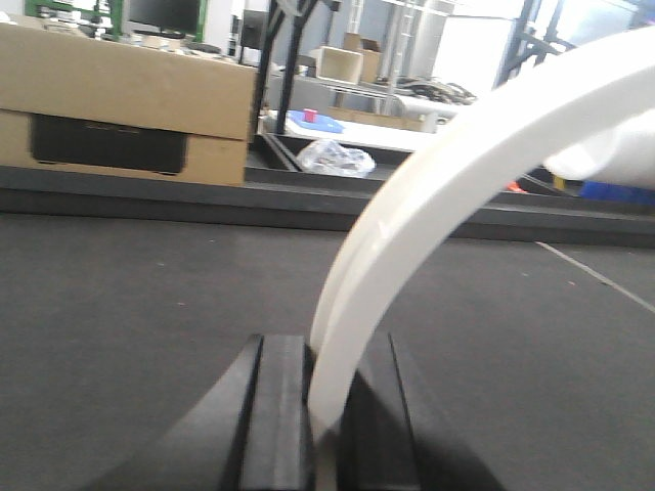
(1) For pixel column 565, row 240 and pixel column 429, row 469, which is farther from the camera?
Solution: Pixel column 565, row 240.
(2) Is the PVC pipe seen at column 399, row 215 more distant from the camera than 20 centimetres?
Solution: No.
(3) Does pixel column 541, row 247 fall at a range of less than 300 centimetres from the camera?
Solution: Yes.
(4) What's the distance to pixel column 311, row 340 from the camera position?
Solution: 10.6 centimetres.
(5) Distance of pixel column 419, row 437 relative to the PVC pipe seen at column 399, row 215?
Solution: 3.6 centimetres.
